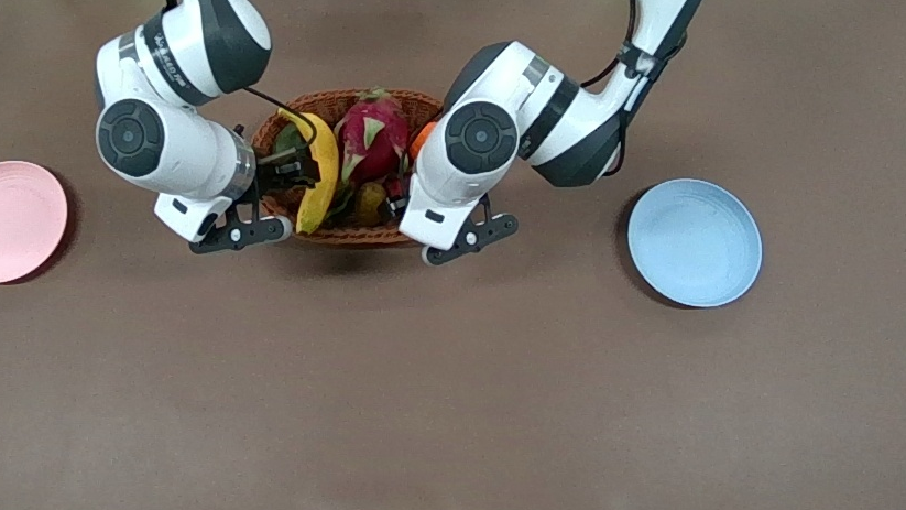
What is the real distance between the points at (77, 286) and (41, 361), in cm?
11.8
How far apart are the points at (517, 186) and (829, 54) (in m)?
0.594
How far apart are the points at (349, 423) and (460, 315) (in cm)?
22.5
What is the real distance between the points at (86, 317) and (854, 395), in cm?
112.0
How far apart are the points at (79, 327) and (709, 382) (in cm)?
92.7
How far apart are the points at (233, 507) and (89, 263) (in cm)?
42.6
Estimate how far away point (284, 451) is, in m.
1.012
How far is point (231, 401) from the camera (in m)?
1.037
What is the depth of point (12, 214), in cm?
113.0
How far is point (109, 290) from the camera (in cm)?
109.6
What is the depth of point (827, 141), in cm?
116.3
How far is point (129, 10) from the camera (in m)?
1.274
